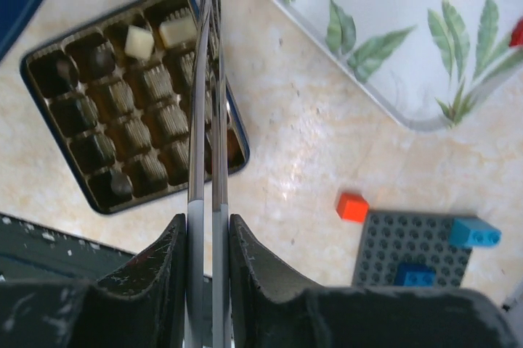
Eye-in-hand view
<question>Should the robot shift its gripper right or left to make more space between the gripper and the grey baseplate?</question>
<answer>left</answer>
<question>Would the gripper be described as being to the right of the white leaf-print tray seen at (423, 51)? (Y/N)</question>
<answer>N</answer>
